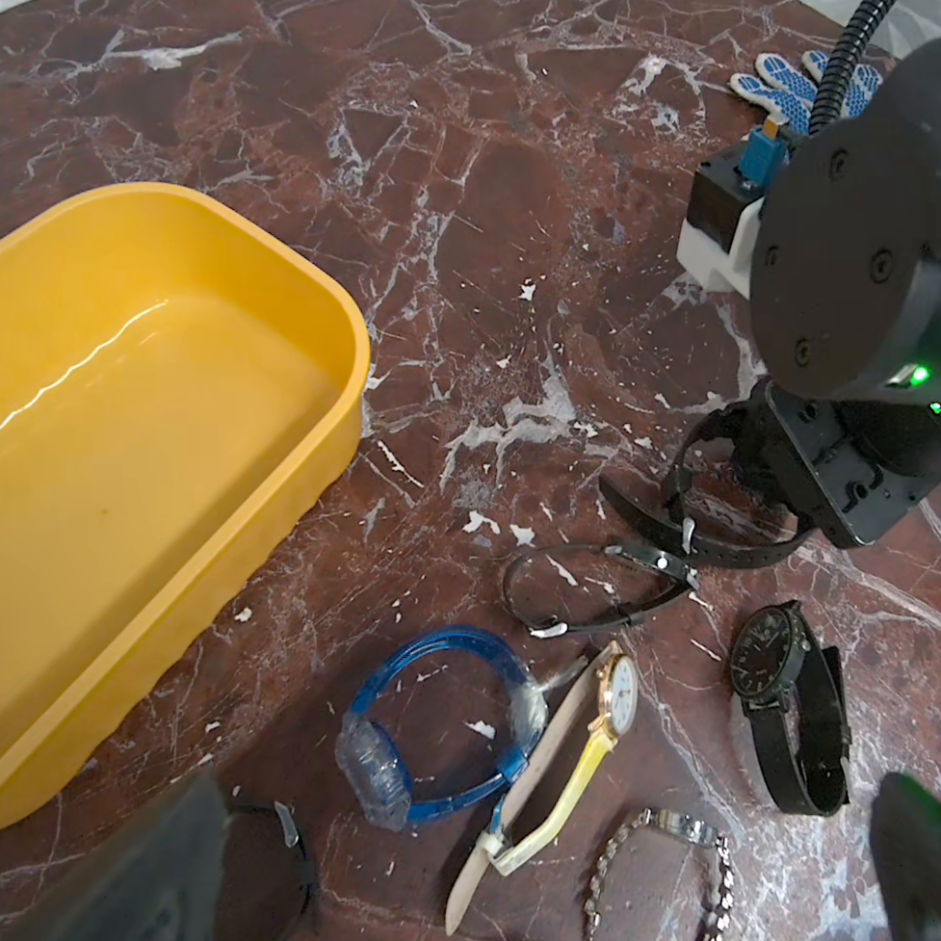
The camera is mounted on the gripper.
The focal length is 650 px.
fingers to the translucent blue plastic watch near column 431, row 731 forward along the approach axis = 12.9cm
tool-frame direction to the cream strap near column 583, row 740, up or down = down
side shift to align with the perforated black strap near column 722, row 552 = 8.4cm to the right
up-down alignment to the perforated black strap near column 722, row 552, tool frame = 10.1cm down
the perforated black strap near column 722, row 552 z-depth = 32.0cm
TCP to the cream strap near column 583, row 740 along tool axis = 13.1cm
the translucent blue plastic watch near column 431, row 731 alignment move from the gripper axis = 5.1cm to the left, 13.5cm down
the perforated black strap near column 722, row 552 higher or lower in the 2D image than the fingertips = higher
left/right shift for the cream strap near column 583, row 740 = 1.3cm to the right
